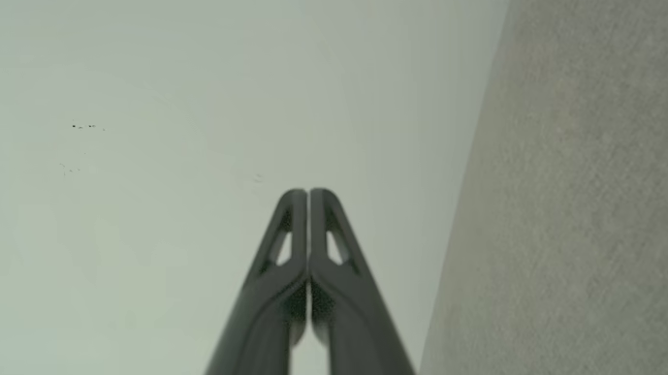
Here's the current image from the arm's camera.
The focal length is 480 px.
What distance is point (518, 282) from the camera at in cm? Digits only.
32.2

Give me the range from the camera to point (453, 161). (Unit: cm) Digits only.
70.5

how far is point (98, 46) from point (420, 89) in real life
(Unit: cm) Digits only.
42.5

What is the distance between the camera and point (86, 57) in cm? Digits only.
59.2

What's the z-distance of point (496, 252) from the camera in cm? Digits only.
36.4

